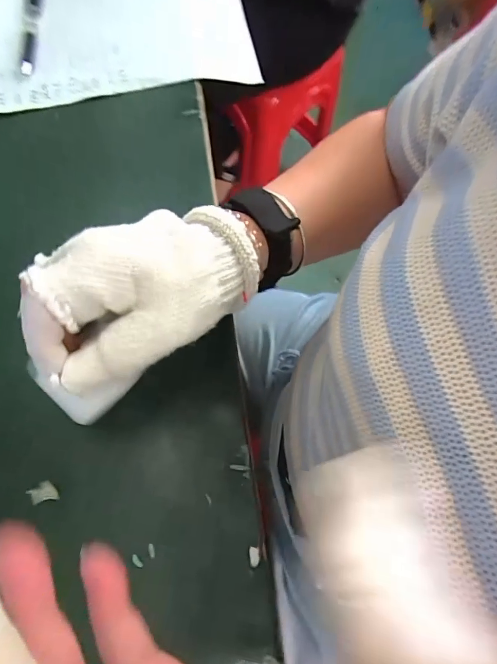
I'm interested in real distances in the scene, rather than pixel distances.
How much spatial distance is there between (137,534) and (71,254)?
0.194 metres

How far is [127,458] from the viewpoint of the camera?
285mm

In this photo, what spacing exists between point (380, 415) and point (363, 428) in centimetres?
1.2

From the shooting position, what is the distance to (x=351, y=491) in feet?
0.650

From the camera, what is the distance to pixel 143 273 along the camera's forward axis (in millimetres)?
196

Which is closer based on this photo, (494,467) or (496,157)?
(494,467)

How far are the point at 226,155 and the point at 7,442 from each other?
35.31 inches

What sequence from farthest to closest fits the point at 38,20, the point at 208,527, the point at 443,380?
the point at 38,20, the point at 208,527, the point at 443,380

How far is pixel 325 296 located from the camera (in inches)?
20.60

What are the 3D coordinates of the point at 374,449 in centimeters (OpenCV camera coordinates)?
(5.9, 5.6, 18.9)

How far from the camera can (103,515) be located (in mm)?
264

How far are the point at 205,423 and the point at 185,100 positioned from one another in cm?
32.3

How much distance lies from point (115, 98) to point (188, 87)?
7.5cm

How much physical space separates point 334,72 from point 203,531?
3.283 feet

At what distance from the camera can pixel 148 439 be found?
0.292 meters

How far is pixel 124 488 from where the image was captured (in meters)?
0.276

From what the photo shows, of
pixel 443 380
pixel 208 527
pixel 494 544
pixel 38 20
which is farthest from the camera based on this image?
pixel 38 20

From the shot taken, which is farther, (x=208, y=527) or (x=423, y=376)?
(x=208, y=527)

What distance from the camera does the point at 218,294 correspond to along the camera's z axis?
0.715 feet

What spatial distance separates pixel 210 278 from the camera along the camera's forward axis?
21.4 centimetres

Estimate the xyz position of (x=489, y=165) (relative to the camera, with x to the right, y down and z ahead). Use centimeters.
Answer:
(10.0, -6.9, 18.0)

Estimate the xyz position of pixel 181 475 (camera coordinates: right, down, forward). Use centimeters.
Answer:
(-5.1, 10.7, 28.4)
